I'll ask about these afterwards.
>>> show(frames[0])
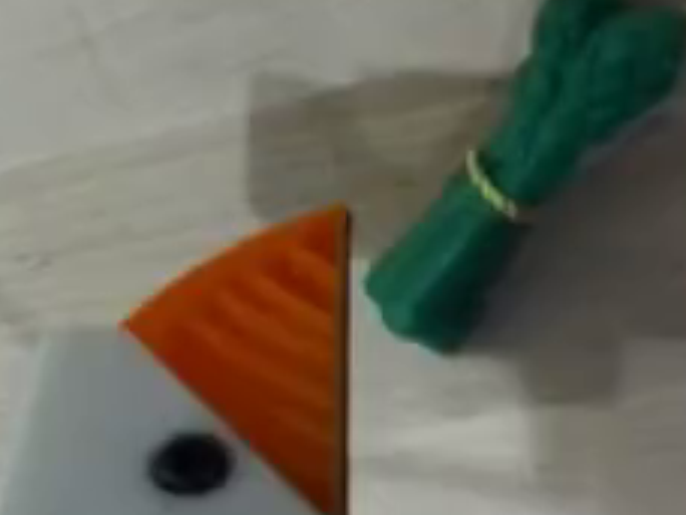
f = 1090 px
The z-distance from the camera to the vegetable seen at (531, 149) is 23.6 centimeters.
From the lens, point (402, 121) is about 26.3 centimeters away.
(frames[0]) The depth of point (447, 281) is 24.9 centimeters.
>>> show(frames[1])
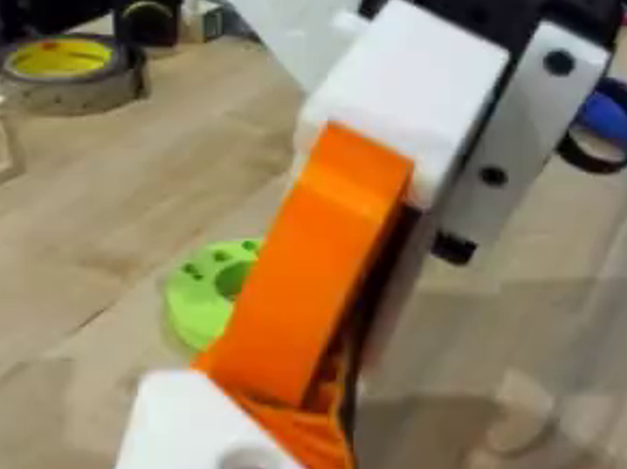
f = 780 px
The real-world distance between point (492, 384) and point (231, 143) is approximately 29.3 centimeters.
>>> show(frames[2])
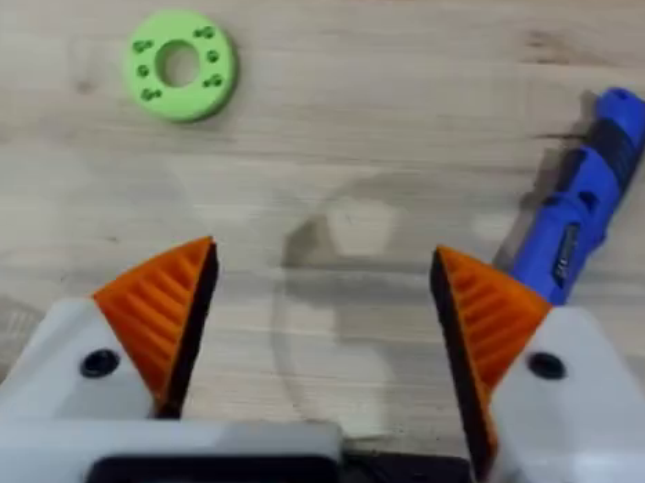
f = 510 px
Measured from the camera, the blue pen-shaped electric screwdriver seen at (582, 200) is 38.9 centimeters away.
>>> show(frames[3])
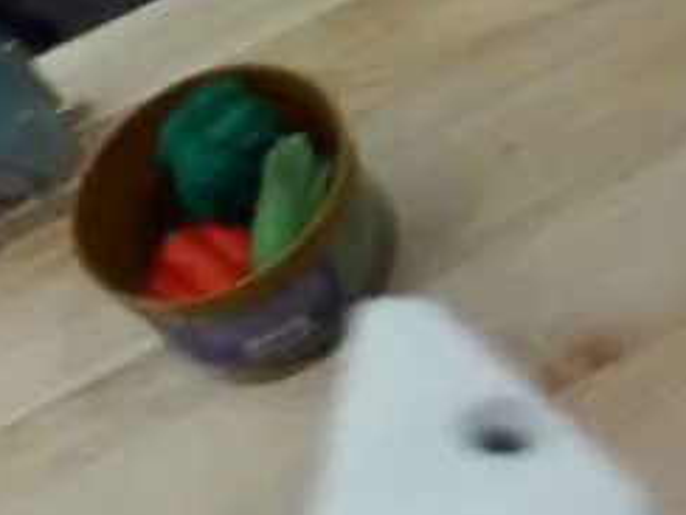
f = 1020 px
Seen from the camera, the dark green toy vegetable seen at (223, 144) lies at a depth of 51.0 centimeters.
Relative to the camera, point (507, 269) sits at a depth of 54.1 centimeters.
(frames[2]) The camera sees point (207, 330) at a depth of 43.3 centimeters.
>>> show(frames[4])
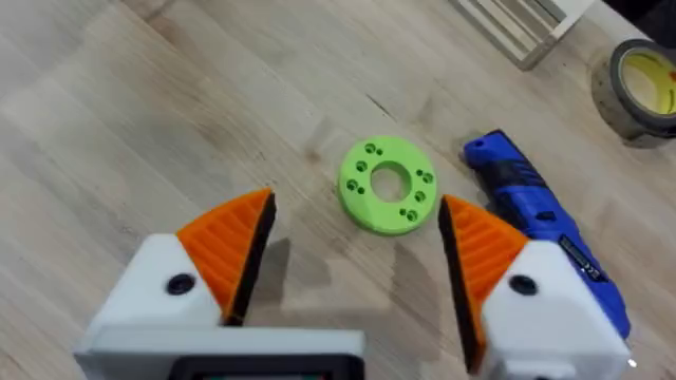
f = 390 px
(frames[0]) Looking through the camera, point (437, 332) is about 25.7 centimeters away.
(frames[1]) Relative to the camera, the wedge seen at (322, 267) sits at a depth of 13.8 centimeters.
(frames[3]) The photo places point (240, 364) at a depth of 53.6 centimeters.
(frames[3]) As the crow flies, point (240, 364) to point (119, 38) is 30.3 centimeters.
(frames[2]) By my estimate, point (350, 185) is 42.3 centimeters from the camera.
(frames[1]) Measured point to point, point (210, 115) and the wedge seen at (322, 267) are 51.4 centimeters apart.
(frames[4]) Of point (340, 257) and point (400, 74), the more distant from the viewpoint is point (400, 74).
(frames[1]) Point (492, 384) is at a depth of 39.5 centimeters.
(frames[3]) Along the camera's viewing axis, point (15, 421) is 59.6 centimeters out.
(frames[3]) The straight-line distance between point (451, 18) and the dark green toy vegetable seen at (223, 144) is 21.0 centimeters.
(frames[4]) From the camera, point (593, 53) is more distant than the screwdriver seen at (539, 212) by 11.7 centimeters.
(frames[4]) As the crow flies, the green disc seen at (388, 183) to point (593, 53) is 30.6 centimeters.
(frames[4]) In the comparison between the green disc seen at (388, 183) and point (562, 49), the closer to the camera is the green disc seen at (388, 183).
